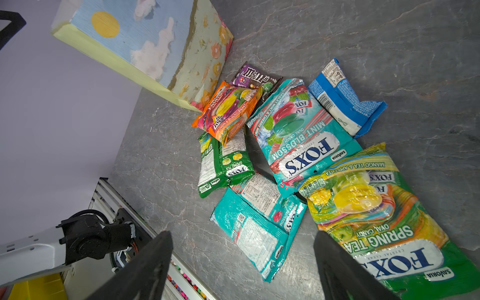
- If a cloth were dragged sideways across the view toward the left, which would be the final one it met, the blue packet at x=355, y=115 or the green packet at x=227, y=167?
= the green packet
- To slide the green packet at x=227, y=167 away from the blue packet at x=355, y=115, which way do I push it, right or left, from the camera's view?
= left
